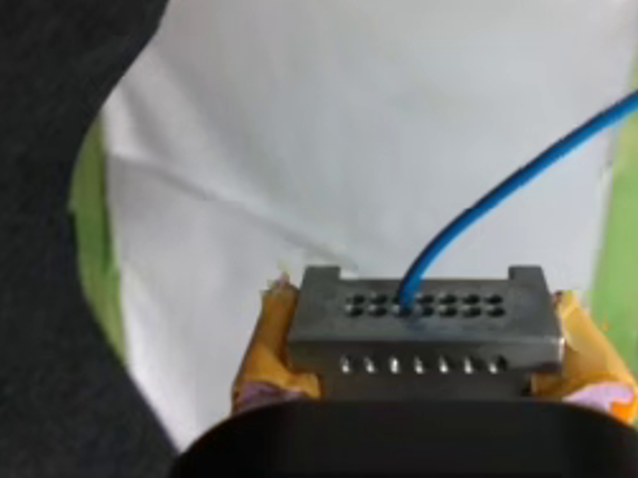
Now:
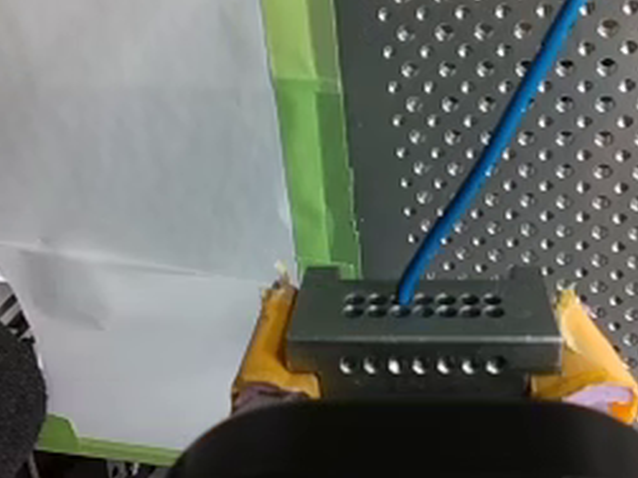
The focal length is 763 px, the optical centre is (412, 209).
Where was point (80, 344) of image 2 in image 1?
out of view
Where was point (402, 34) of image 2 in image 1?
out of view
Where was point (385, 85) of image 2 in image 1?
out of view
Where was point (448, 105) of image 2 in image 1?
out of view
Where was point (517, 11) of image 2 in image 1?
out of view
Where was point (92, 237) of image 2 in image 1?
out of view
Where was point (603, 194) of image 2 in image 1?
out of view
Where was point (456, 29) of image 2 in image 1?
out of view
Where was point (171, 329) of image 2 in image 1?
out of view
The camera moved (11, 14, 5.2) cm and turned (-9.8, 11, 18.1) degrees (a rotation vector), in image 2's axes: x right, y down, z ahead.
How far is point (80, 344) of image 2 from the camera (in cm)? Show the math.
In image 1: out of view, so can't triangulate
Estimated depth ≈ 63.3 cm
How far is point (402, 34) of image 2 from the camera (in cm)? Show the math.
In image 1: out of view, so can't triangulate
Estimated depth ≈ 39.6 cm
